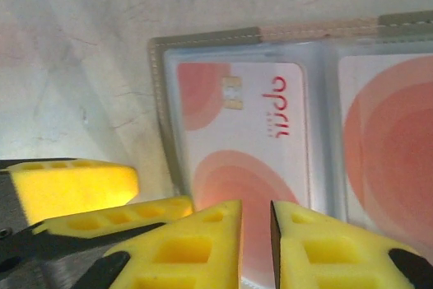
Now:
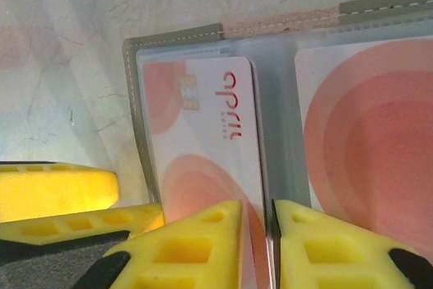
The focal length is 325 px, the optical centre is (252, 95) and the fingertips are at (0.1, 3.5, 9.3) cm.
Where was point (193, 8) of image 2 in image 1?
[216, 9]
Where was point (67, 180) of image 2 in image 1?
[89, 176]
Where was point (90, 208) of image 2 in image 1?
[117, 203]
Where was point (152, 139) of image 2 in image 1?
[186, 135]
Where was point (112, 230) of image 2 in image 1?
[147, 223]
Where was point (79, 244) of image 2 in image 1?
[120, 237]
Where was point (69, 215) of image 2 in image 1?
[107, 210]
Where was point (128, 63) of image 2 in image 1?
[154, 62]
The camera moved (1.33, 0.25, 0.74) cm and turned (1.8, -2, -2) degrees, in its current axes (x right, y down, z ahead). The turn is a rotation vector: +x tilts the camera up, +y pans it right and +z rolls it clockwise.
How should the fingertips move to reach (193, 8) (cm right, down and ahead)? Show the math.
Same point in image 1: (216, 9)
Lens distortion: small
Without the rotation = (216, 9) rotated by (-1.8, 2, 2) degrees = (230, 19)
Shift in x = 230 - 193 = 37 px
Pixels from centre = 230 - 252 = -22 px
Depth = (focal length * move right - pixels from centre * move ahead) / shift = (325 * 1.33 - (-22) * 0.74) / 37 = (432.25 - (-16.28)) / 37 = 448.53 / 37 = 12.1 cm
Right of the camera = (x - centre x) * depth / focal length = (193 - 252) * 12.1 / 325 = -2.2 cm
Down from the camera = (y - centre y) * depth / focal length = (8 - 95) * 12.1 / 325 = -3.2 cm
Offset = (right, down, depth) - fingertips = (-2.2, -3.2, 12.1) - (0.1, 3.5, 9.3) = (-2.3, -6.7, 2.8) cm
Would closing now pinch that exact spot? no
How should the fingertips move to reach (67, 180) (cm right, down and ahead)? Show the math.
Same point in image 1: (89, 176)
Lens distortion: small
Without the rotation = (89, 176) rotated by (-1.8, 2, 2) degrees = (99, 180)
Shift in x = 99 - 67 = 32 px
Pixels from centre = 99 - 252 = -153 px
Depth = (focal length * move right - pixels from centre * move ahead) / shift = (325 * 1.33 - (-153) * 0.74) / 32 = (432.25 - (-113.22)) / 32 = 545.47 / 32 = 17.0 cm
Right of the camera = (x - centre x) * depth / focal length = (67 - 252) * 17.0 / 325 = -9.7 cm
Down from the camera = (y - centre y) * depth / focal length = (180 - 95) * 17.0 / 325 = 4.4 cm
Offset = (right, down, depth) - fingertips = (-9.7, 4.4, 17.0) - (0.1, 3.5, 9.3) = (-9.8, 0.9, 7.7) cm
Would closing now pinch that exact spot? no
